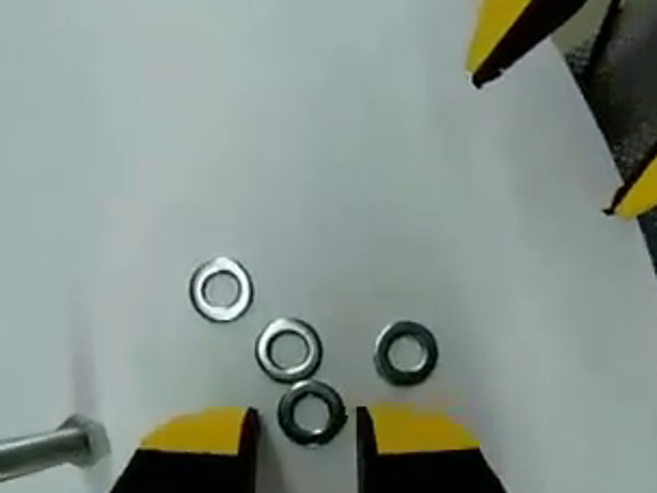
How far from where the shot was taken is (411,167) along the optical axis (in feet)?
0.494

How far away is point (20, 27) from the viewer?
162mm

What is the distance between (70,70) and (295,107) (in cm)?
9.7

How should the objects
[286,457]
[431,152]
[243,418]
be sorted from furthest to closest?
1. [431,152]
2. [286,457]
3. [243,418]

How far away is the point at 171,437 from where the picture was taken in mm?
88

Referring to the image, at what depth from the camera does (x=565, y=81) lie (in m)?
0.164

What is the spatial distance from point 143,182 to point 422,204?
0.308 ft

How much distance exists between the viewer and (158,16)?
16.4 cm

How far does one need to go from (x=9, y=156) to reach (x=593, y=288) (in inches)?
8.84

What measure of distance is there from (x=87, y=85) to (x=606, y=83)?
0.694 feet

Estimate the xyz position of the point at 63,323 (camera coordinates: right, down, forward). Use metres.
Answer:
(-0.086, 0.027, 0.131)

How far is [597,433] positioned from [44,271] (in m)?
0.199

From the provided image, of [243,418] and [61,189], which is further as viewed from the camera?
[61,189]

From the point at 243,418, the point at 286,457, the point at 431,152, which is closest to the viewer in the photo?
the point at 243,418

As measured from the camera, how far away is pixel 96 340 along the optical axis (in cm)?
13.1

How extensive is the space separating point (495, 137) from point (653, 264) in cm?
8.6

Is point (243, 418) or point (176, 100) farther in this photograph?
point (176, 100)

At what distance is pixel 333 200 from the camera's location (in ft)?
0.481

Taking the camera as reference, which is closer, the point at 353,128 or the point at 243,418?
the point at 243,418

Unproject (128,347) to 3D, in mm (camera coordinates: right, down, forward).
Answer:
(-62, 33, 131)

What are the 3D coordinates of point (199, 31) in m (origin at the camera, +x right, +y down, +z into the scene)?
(-0.051, -0.085, 0.162)

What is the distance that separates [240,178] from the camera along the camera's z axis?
147mm

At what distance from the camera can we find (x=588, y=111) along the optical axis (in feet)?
0.528
